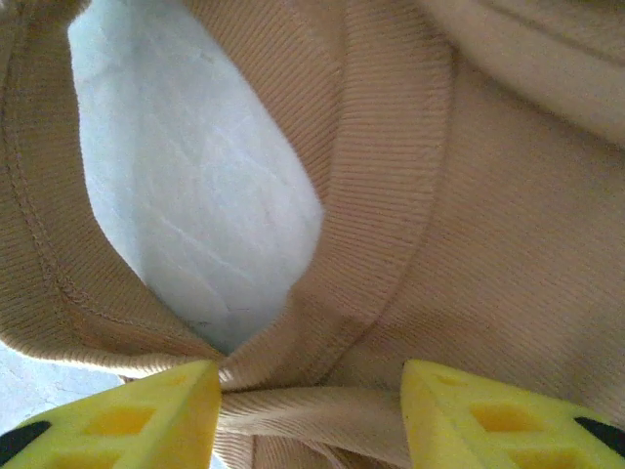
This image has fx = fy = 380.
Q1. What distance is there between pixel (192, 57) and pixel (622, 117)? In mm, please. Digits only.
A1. 108

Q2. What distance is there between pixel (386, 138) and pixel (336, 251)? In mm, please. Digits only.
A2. 34

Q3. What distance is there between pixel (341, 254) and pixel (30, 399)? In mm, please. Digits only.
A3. 184

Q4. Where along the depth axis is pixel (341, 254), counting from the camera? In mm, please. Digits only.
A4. 109

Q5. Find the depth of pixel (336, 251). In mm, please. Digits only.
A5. 109

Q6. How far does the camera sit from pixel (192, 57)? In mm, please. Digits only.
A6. 112

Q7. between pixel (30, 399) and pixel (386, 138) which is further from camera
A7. pixel (30, 399)

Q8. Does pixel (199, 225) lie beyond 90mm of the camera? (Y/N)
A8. Y.

